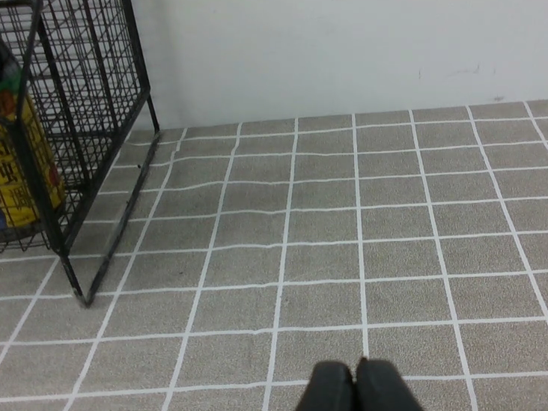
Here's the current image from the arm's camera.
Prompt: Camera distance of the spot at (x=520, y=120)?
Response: 54.5 cm

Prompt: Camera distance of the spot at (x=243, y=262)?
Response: 42.2 cm

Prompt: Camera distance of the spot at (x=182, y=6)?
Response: 54.8 cm

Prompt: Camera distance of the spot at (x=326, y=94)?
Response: 58.3 cm

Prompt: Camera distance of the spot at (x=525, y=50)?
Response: 54.9 cm

